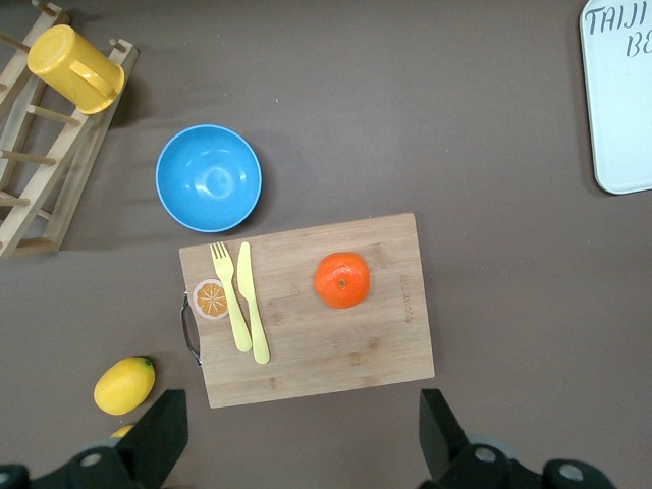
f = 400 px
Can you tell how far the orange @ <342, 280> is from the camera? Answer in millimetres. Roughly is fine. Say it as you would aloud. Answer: Four hundred ninety millimetres.
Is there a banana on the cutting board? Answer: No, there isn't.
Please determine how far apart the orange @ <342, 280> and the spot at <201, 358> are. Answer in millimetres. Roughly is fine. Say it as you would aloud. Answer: Two hundred forty-one millimetres.
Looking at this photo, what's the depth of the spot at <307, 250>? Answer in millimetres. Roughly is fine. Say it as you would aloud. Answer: Five hundred forty-six millimetres.
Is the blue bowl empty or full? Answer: The blue bowl is empty.
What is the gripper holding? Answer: Nothing.
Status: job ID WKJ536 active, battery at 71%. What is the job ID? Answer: WKJ536
